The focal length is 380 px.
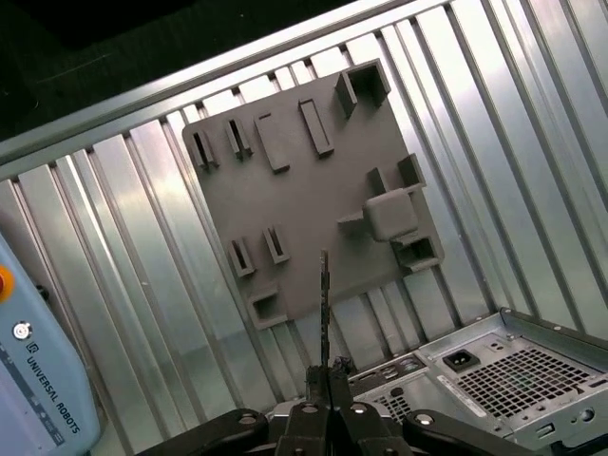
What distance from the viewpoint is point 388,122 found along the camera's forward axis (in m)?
0.38

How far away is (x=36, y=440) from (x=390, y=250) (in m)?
0.38

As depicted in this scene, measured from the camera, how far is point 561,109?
1.290 feet

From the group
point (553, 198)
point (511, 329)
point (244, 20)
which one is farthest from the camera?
point (244, 20)

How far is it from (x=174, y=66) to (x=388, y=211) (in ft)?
3.84

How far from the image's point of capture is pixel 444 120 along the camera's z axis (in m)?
0.39

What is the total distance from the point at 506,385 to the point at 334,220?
0.20 meters

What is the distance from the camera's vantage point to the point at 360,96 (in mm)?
379

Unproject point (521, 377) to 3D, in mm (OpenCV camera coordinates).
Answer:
(167, 110, 284)

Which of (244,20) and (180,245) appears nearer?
(180,245)

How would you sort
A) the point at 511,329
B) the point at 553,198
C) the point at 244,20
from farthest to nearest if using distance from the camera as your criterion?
1. the point at 244,20
2. the point at 553,198
3. the point at 511,329

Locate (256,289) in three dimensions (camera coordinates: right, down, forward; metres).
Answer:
(-0.046, 0.056, 0.375)

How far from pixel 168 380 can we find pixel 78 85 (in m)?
1.16

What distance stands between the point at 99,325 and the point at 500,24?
516 millimetres

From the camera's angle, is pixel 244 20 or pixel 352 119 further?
pixel 244 20

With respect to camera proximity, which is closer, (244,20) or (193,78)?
(193,78)

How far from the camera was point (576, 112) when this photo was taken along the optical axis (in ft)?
1.29

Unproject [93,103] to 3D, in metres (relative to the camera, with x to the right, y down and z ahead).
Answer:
(-0.658, -0.410, 1.174)

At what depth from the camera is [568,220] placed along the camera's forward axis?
1.287 ft

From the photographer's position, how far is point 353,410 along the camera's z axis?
112mm

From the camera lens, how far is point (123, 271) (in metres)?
0.38

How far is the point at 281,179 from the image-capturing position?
375 millimetres

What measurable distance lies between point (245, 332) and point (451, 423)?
0.966 ft
